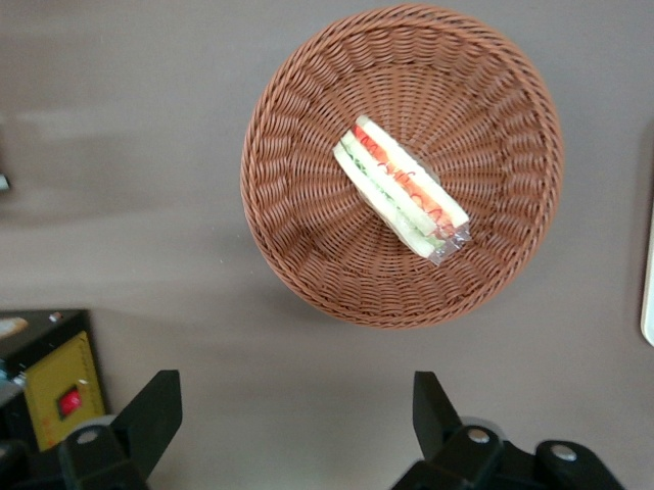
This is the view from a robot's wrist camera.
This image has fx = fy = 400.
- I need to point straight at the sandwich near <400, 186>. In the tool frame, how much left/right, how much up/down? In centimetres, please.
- The gripper should go 7.1 centimetres right and 7.7 centimetres up.
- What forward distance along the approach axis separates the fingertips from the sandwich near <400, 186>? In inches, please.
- Roughly 7.0 inches.
